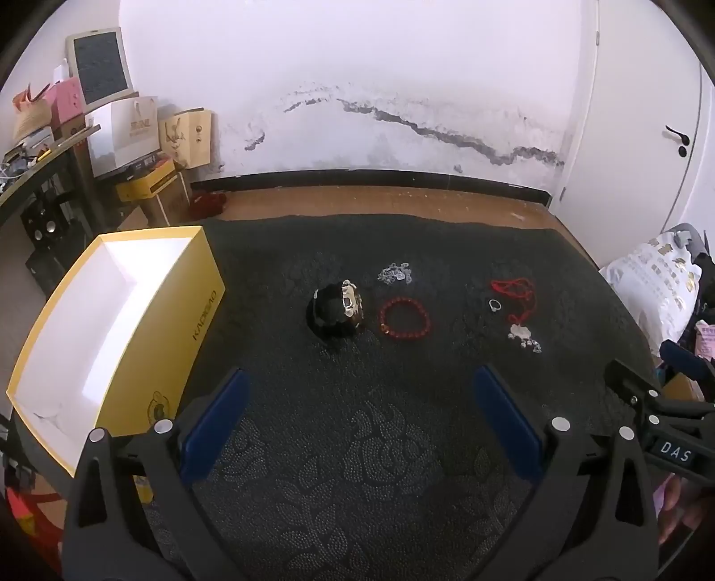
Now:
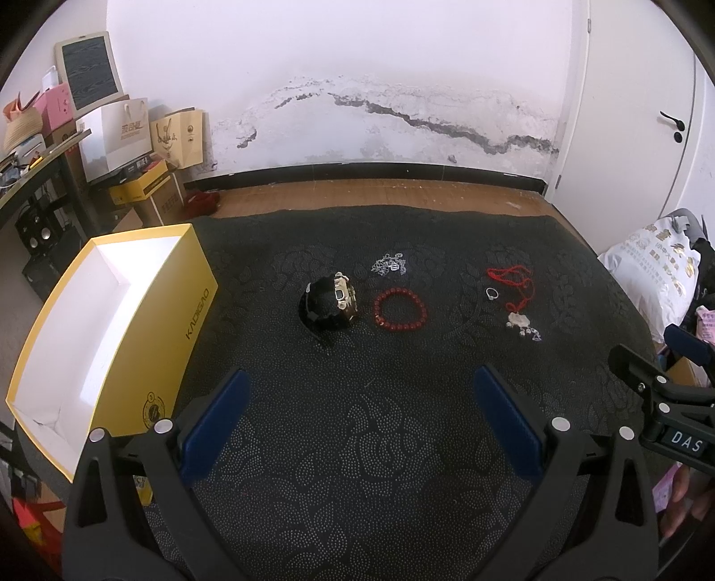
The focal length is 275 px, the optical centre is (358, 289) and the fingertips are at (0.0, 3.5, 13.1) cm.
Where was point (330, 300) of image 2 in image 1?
[337, 307]
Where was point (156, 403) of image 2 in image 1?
[161, 403]
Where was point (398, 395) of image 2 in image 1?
[401, 402]
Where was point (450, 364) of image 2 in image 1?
[452, 375]
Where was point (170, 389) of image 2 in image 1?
[175, 389]
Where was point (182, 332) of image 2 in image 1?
[189, 333]
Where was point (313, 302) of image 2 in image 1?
[320, 308]
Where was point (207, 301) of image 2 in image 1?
[214, 303]
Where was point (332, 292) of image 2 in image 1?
[340, 300]
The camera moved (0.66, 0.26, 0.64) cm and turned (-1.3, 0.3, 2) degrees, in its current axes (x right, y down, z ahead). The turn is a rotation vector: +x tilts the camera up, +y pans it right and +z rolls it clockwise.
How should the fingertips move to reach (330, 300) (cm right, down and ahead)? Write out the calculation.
In image 1: (337, 307)
Lens distortion: small
Corrected for the turn = (337, 307) rotated by (1.3, -0.3, -2) degrees = (336, 301)
Disparity in x = 336 - 330 = 6 px, too small to triangulate
Depth by eye ≈ 29.8 cm
Right of the camera = (x - centre x) · depth / focal length = (330 - 358) · 29.8 / 275 = -3.0 cm
Down from the camera = (y - centre y) · depth / focal length = (300 - 289) · 29.8 / 275 = 1.2 cm
From the fingertips = (right, down, depth) - fingertips = (-3.0, 1.2, 29.8) - (0.0, 3.5, 13.1) = (-3.0, -2.3, 16.7) cm
Would the fingertips close on that exact spot? no
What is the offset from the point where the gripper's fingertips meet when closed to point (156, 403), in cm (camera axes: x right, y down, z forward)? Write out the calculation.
In image 1: (161, 403)
Lens distortion: too large to triangulate
Depth by eye ≈ 19.5 cm
Right of the camera ≈ -19.6 cm
Down from the camera ≈ 11.1 cm
From the fingertips = (right, down, depth) - fingertips = (-19.6, 11.1, 19.5) - (0.0, 3.5, 13.1) = (-19.6, 7.6, 6.4) cm
Would the fingertips close on that exact spot? no
